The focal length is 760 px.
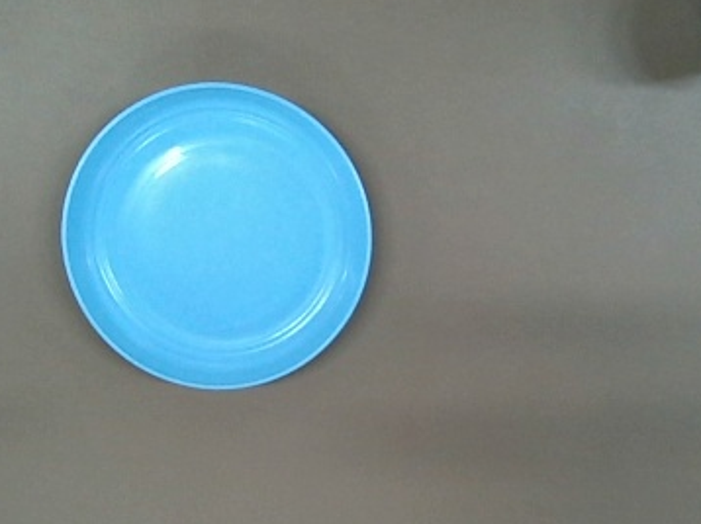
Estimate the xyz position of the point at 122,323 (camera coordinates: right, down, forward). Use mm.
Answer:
(-153, 42, 501)

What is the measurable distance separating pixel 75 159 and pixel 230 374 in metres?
0.176

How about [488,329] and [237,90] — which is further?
[488,329]

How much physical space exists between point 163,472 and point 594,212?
354mm

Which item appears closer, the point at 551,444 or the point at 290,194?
the point at 290,194

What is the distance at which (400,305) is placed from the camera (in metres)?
0.528

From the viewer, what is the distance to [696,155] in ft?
1.747

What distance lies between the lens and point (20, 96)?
0.492m

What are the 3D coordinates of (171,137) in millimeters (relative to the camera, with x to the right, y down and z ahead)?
(-116, -80, 494)

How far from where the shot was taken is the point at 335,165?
0.499 m

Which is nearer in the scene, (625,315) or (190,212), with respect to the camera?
(190,212)

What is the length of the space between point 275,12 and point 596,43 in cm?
21.3

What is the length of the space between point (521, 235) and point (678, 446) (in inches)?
7.90

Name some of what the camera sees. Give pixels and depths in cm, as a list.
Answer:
- blue plate [218,235]: 50.5 cm

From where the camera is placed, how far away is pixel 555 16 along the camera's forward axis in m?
0.514

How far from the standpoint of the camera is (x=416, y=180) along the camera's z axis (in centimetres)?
51.9

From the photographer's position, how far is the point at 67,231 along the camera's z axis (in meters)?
0.486

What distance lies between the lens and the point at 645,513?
562mm
